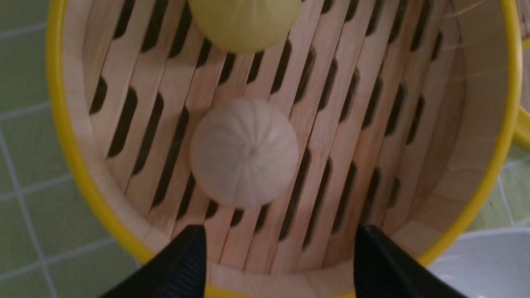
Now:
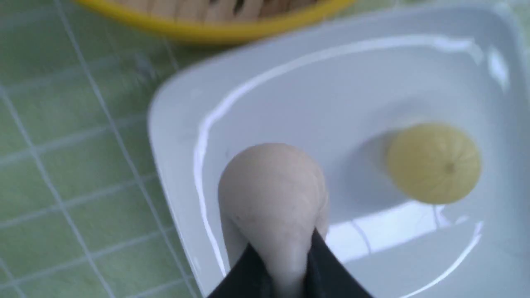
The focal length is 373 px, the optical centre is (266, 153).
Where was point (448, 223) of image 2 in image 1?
out of view
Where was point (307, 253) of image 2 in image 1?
on the gripper
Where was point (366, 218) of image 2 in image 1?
out of view
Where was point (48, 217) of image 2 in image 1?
out of view
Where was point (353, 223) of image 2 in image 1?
out of view
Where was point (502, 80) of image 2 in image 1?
out of view
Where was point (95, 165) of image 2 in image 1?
out of view
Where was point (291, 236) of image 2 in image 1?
moved
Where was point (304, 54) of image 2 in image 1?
hidden
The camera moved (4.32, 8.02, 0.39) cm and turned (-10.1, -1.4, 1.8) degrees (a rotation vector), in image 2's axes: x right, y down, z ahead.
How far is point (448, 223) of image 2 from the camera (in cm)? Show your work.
Same point in image 1: out of view, so can't triangulate
Depth ≈ 28.6 cm
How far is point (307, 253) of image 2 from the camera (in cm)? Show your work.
Same point in image 1: it moves with the camera, so can't triangulate
Depth ≈ 9.3 cm
